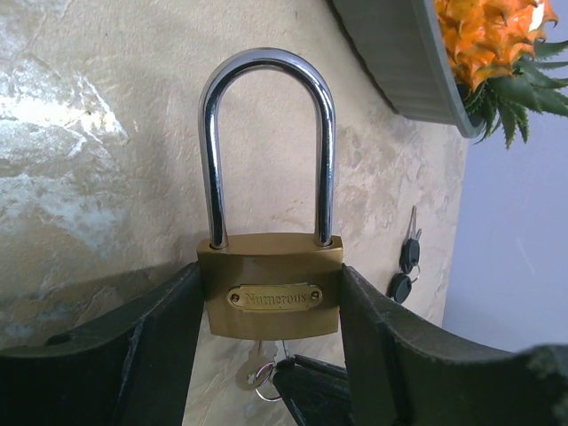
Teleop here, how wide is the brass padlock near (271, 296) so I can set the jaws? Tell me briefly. The true width of the brass padlock near (271, 296) is 1.8 inches.
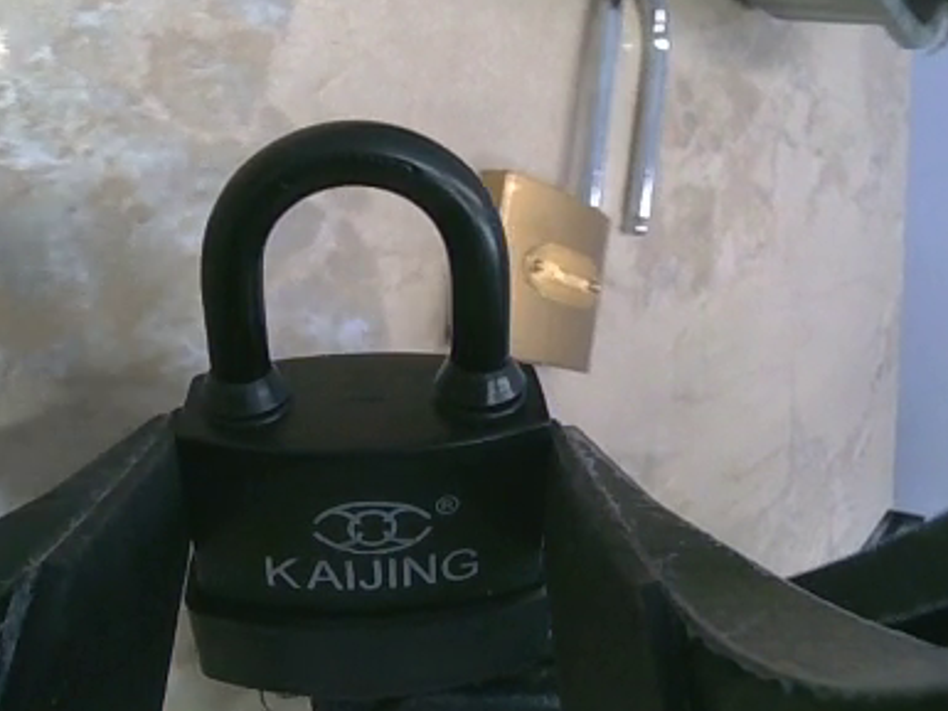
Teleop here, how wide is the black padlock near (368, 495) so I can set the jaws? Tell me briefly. The true width of the black padlock near (368, 495) is 2.1 inches.
